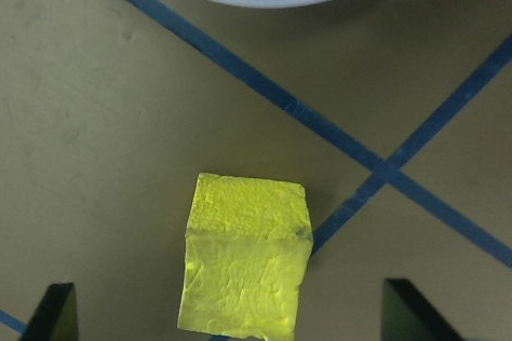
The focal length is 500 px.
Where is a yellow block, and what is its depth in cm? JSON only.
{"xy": [250, 239], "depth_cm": 23.1}
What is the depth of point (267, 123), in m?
0.272
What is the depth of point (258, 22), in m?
0.254
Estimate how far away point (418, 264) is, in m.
0.292
